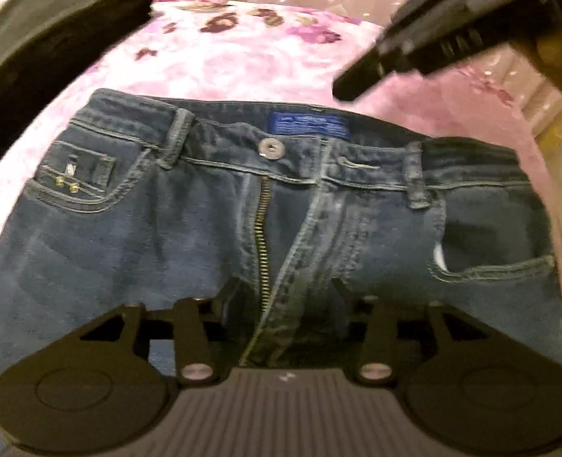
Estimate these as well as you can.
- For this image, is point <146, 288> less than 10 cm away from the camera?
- nope
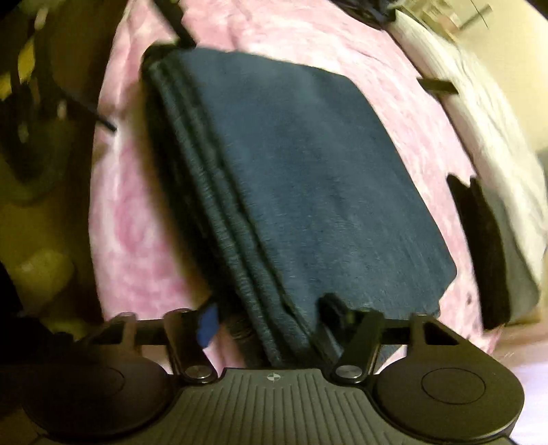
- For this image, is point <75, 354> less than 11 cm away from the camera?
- yep
